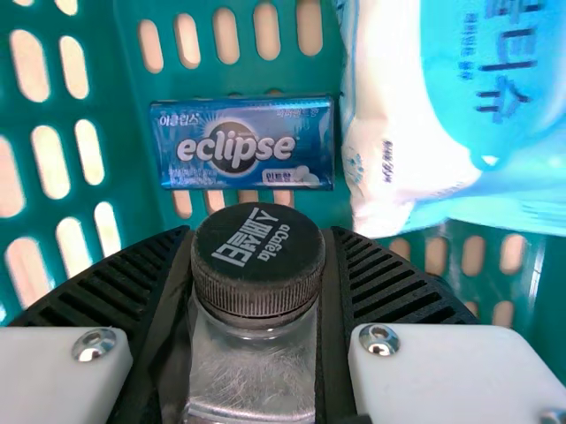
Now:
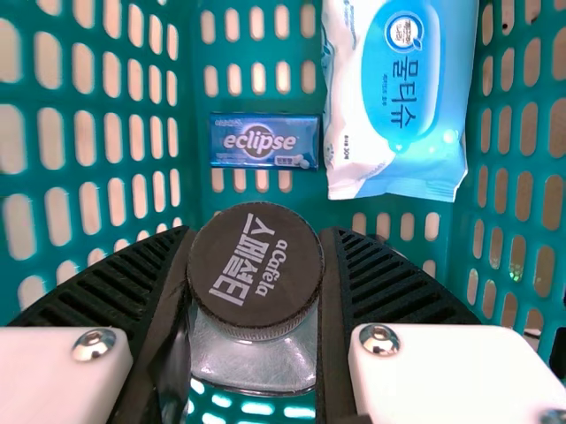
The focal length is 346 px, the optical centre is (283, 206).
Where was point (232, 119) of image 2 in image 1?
[186, 113]
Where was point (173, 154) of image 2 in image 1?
[95, 180]
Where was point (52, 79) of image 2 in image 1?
out of view
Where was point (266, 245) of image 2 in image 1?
moved
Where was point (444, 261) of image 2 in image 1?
[529, 306]
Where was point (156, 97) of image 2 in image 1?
[36, 90]
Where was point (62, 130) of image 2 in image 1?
out of view
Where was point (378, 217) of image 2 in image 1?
[428, 246]
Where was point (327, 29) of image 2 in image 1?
out of view
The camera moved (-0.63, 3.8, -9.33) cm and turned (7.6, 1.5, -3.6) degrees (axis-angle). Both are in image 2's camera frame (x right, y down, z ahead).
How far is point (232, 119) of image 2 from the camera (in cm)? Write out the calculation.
Match in image 1: (186, 113)
Lens distortion: small
With the camera's turn undone = (186, 113) rotated by (-7.6, -1.5, 3.6) degrees = (183, 154)
Shift in x = 183 − 232 = -49 px
Pixels from centre = 183 − 283 = -100 px
Depth = (focal length × move right − pixels from centre × move ahead) / shift = (346 × (-0.63) − (-100) × (-9.33)) / (-49) = (-217.98 − 933) / (-49) = -1150.98 / (-49) = 23.5 cm
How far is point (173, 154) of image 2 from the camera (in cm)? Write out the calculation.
Match in image 1: (95, 180)
Lens distortion: small
With the camera's turn undone = (95, 180) rotated by (-7.6, -1.5, 3.6) degrees = (84, 214)
Shift in x = 84 − 173 = -89 px
Pixels from centre = 84 − 283 = -199 px
Depth = (focal length × move right − pixels from centre × move ahead) / shift = (346 × (-0.63) − (-199) × (-9.33)) / (-89) = (-217.98 − 1856.67) / (-89) = -2074.65 / (-89) = 23.3 cm
